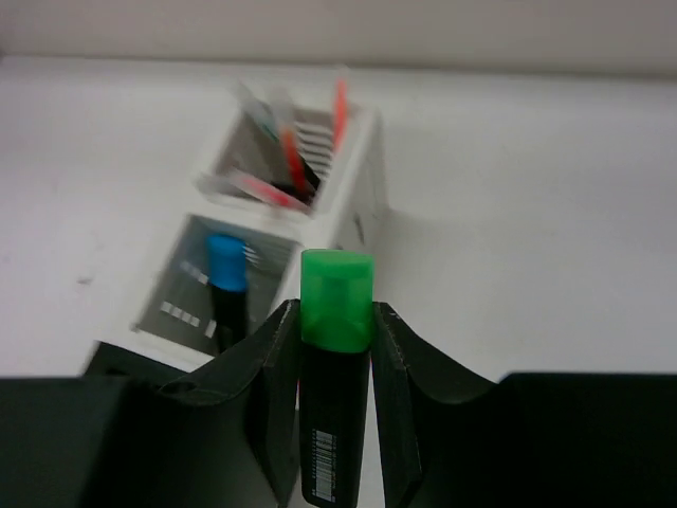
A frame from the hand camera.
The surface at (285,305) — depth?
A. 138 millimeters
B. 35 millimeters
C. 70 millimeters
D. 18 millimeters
A
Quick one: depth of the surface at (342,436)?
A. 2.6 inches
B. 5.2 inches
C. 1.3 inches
B
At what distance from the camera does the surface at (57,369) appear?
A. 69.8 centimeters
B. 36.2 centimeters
B
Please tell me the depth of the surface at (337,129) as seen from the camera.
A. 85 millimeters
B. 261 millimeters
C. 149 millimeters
B
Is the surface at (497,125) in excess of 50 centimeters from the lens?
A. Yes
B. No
B
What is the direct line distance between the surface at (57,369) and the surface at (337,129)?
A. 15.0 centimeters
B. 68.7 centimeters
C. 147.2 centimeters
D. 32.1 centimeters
D
